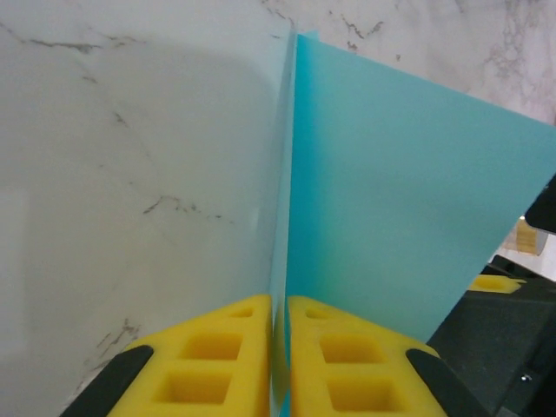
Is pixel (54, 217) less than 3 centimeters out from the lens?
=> No
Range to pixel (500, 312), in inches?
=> 4.1 inches
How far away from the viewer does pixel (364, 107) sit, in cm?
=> 10.1 centimeters
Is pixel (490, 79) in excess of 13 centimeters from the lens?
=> Yes
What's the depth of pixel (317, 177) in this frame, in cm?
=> 10.8 centimeters
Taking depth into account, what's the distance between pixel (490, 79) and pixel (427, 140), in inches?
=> 9.3 inches
